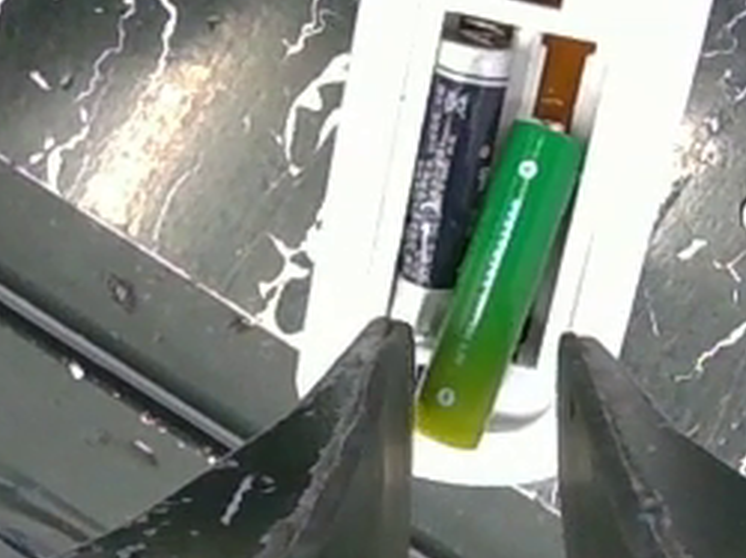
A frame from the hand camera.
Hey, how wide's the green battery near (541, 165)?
11 millimeters.
